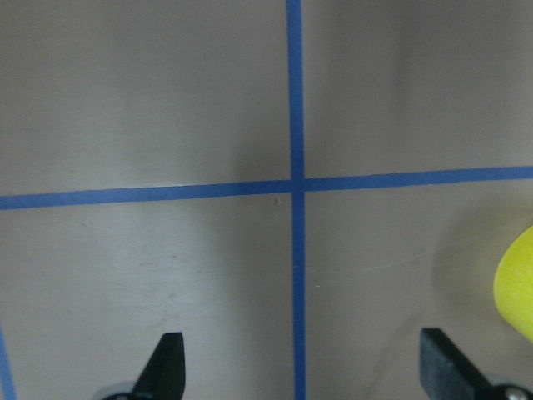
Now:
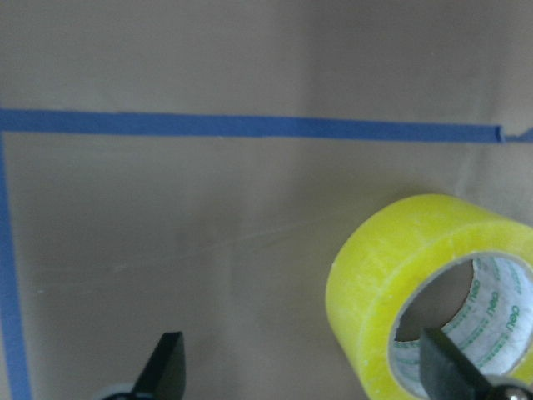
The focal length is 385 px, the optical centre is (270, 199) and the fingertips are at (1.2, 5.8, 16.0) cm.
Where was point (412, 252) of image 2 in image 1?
out of view
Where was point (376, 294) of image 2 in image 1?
out of view
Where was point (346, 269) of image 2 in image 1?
[515, 265]
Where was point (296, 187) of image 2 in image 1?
[475, 212]
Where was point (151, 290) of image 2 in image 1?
[383, 283]
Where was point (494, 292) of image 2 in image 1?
out of view
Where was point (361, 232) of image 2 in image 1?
[521, 241]
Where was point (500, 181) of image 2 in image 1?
out of view
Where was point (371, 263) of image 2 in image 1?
out of view
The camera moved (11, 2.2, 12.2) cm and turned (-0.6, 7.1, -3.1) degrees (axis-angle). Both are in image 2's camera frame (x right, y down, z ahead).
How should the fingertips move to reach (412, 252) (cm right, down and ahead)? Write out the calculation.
In image 1: out of view, so can't triangulate
Estimated depth ≈ 17.1 cm
Right of the camera = (x − centre x) × depth / focal length = (412 − 270) × 17.1 / 385 = 6.3 cm
Down from the camera = (y − centre y) × depth / focal length = (252 − 199) × 17.1 / 385 = 2.4 cm
Offset = (right, down, depth) − fingertips = (6.3, 2.4, 17.1) − (1.2, 5.8, 16.0) = (5.1, -3.4, 1.1) cm
Between the fingers? no
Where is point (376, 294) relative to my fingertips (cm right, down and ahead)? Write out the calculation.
In image 1: out of view, so can't triangulate
Estimated depth ≈ 17.4 cm
Right of the camera = (x − centre x) × depth / focal length = (376 − 270) × 17.4 / 385 = 4.8 cm
Down from the camera = (y − centre y) × depth / focal length = (294 − 199) × 17.4 / 385 = 4.3 cm
Offset = (right, down, depth) − fingertips = (4.8, 4.3, 17.4) − (1.2, 5.8, 16.0) = (3.6, -1.5, 1.4) cm
Between the fingers? maybe
